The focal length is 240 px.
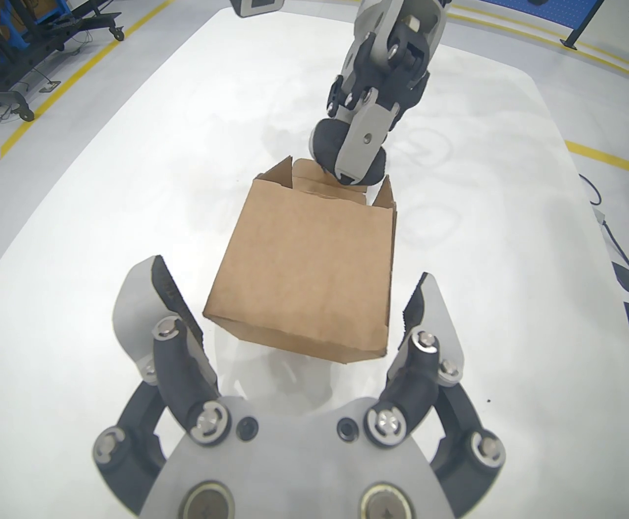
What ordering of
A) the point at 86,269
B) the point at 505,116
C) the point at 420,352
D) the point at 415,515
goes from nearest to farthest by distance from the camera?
the point at 415,515 < the point at 420,352 < the point at 86,269 < the point at 505,116

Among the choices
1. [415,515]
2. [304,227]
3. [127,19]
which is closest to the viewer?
[415,515]

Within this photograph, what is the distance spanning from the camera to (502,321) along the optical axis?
0.190 metres

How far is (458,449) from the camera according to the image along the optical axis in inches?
2.50

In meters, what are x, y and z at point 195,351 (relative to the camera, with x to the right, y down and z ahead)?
(-0.035, 0.030, 0.078)

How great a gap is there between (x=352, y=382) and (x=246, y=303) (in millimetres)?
111

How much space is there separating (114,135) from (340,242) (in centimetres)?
30.4

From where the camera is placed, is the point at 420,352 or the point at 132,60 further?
the point at 132,60

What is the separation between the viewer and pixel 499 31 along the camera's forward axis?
1.807m

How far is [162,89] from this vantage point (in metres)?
0.293

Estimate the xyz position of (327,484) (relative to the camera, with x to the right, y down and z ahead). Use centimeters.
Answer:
(0.6, 4.8, 4.9)

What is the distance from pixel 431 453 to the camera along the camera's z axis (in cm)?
14.7

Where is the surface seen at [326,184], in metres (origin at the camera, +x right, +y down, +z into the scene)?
(0.024, -0.074, 0.220)

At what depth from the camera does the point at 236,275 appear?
104 mm

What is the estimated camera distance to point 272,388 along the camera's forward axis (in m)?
0.160

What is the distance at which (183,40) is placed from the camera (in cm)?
155.9

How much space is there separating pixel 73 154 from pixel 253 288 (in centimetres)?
156.2

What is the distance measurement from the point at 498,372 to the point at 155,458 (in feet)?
0.736

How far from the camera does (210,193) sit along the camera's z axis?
0.227 m

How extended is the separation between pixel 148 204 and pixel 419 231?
25.9cm

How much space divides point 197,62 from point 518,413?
534mm

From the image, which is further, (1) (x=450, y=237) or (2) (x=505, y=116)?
(2) (x=505, y=116)

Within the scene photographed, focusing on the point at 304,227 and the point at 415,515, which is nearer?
the point at 415,515
